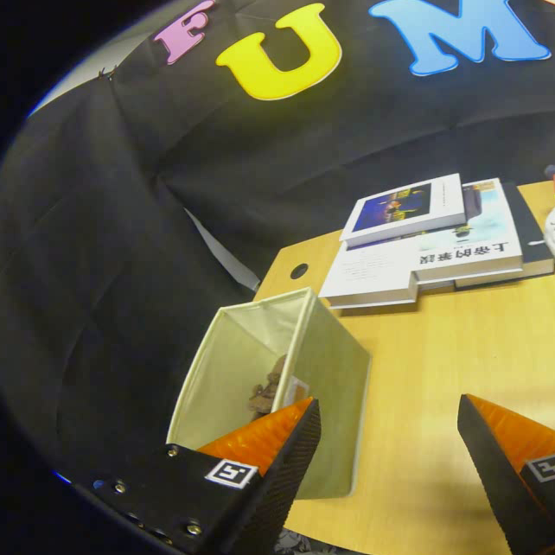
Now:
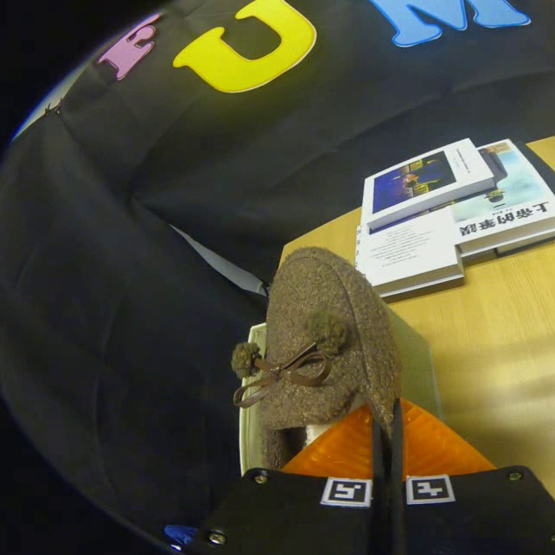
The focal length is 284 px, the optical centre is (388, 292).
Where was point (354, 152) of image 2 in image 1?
[358, 173]
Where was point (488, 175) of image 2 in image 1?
[459, 210]
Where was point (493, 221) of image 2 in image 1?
[451, 254]
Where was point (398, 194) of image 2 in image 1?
[378, 218]
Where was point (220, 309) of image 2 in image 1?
[210, 292]
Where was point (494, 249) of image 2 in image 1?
[451, 281]
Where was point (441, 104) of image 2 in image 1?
[447, 136]
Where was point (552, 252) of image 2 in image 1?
[508, 293]
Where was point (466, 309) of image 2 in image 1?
[412, 333]
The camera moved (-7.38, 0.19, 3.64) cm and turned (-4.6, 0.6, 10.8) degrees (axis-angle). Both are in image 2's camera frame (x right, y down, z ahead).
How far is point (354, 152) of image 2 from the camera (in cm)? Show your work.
Same point in image 1: (358, 173)
Lens distortion: too large to triangulate
Estimated depth ~ 63.4 cm
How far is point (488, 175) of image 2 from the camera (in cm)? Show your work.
Same point in image 1: (459, 210)
Lens distortion: too large to triangulate
Estimated depth ~ 38.4 cm
